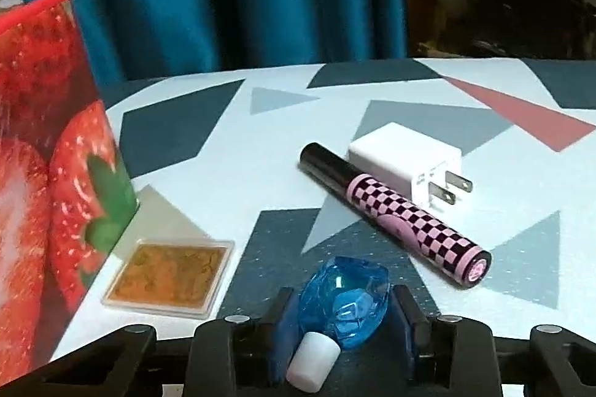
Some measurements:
Question: Sorting detections by x ascending, would the flat square case at (169, 271) come before or after an object sitting exactly at the image centre?
Answer: before

Question: Were both items moved onto the same ray from the camera without changing their distances, which would be the occluded one, the checkered tube or the small blue bottle at (344, 312)?
Answer: the checkered tube

Question: A scanner reads this picture one horizontal line at a time, beginning with the top line. Which of the small blue bottle at (344, 312) or the checkered tube does it reach first?
Answer: the checkered tube

Question: To approach the white cap at (311, 361) from the side facing the white charger, do I come in from the left or right, in the camera view?
Answer: right

Question: Is the claim 'the white cap at (311, 361) is nearer the camera than the white charger' false?
Answer: no

Question: Which would a vertical shutter slit moving right-to-left across the frame expose first, the white cap at (311, 361) or the white charger?
Answer: the white charger

